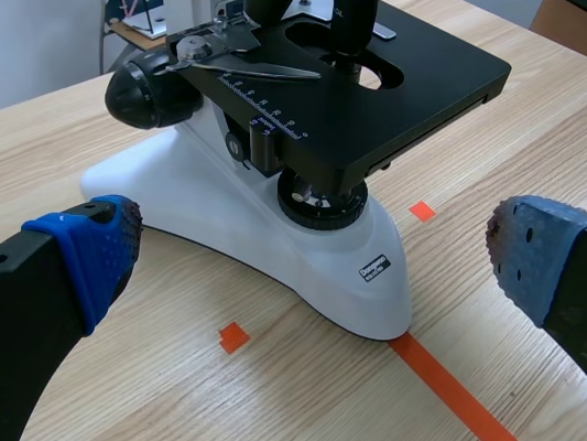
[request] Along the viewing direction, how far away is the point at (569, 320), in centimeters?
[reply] Roughly 9.2 cm.
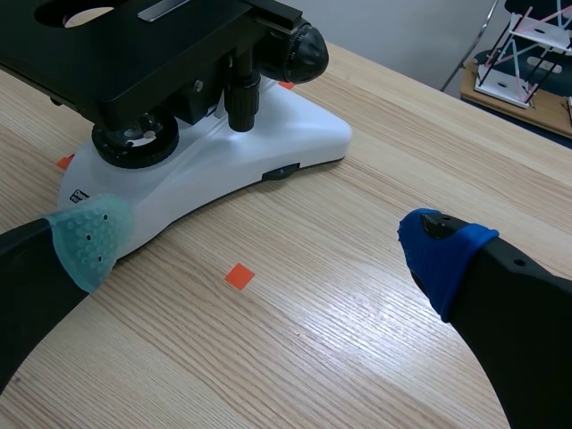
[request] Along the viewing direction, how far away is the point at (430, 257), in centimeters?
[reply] Roughly 10.0 cm.
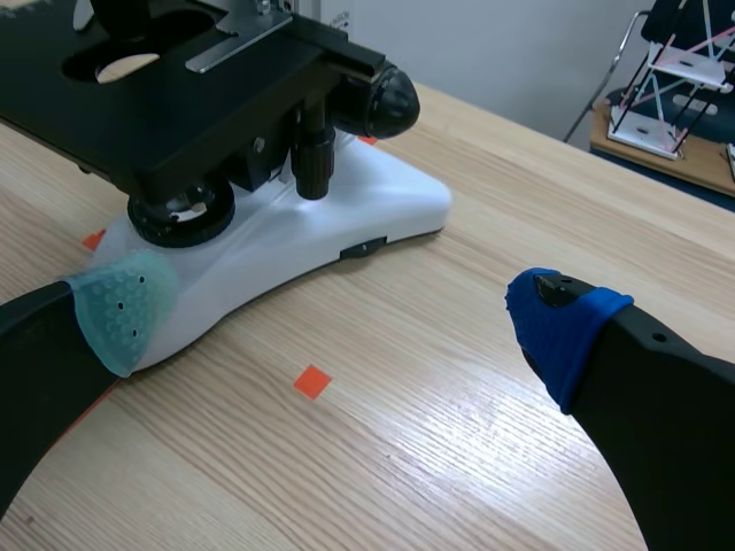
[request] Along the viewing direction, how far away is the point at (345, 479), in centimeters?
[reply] Roughly 27.9 cm.
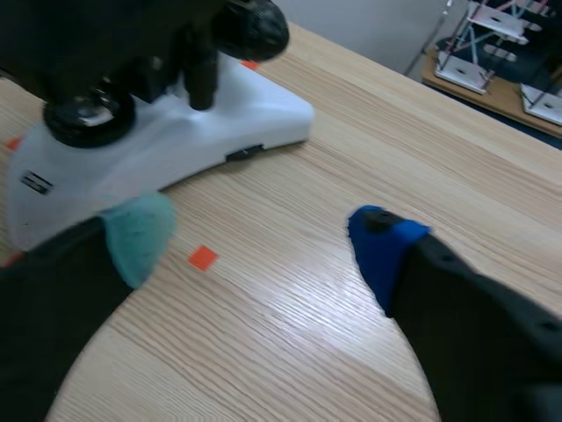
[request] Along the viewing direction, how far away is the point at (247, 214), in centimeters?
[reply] Roughly 33.9 cm.
